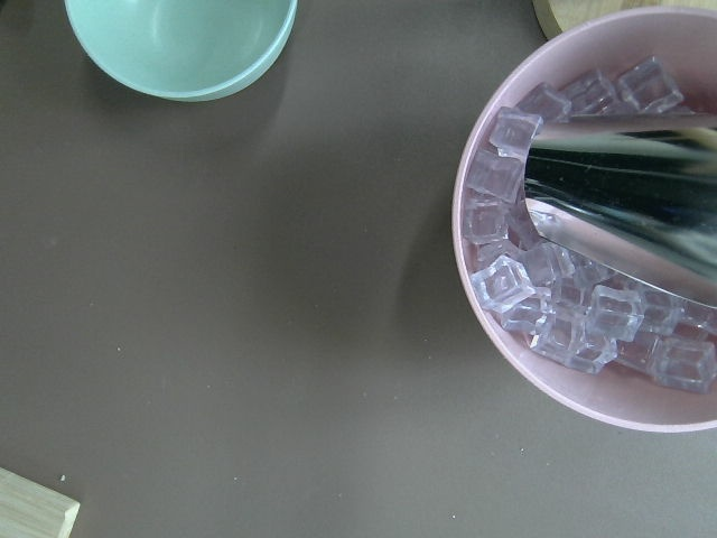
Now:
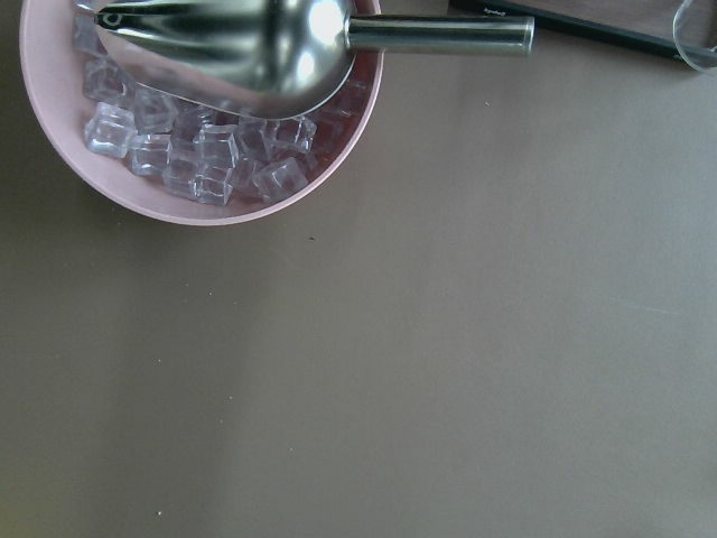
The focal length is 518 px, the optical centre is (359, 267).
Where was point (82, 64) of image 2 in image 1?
[467, 201]
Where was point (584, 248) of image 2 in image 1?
out of view
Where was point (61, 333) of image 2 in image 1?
[348, 469]
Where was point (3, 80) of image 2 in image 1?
[327, 184]
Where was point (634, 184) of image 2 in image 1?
out of view
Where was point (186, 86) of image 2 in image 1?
[615, 255]
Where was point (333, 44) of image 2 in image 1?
out of view
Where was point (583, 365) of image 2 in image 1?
out of view
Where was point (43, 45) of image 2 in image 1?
[462, 191]
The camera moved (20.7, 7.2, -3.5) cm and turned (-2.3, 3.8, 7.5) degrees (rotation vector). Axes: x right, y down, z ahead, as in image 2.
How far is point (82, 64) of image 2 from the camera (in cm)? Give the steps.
Match in image 1: (467, 201)
Lens distortion: small
Without the rotation = (467, 201) rotated by (2.3, -3.8, -7.5) degrees = (421, 169)
Shift in x = 421 - 82 = 339 px
Pixels from centre = 421 - 359 = 62 px
Depth = (focal length * move right - pixels from centre * move ahead) / shift = (518 * 20.7 - 62 * (-3.5)) / 339 = (10722.6 - (-217)) / 339 = 10939.6 / 339 = 32.3 cm
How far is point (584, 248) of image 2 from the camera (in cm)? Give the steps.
Match in image 1: out of view, so can't triangulate
Estimated depth: about 39.3 cm
